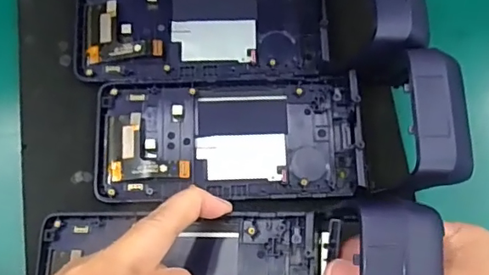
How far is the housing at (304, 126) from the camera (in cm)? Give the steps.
Endpoints: (98, 136), (469, 124)
Actual size ~ 22.3 cm
Apparent size = sqrt((469 - 98)**2 + (136 - 124)**2) = 371 px
Focal length ~ 510 px
Distance = focal length * actual size / apparent size = 510 * 22.3 / 371 = 30.7 cm
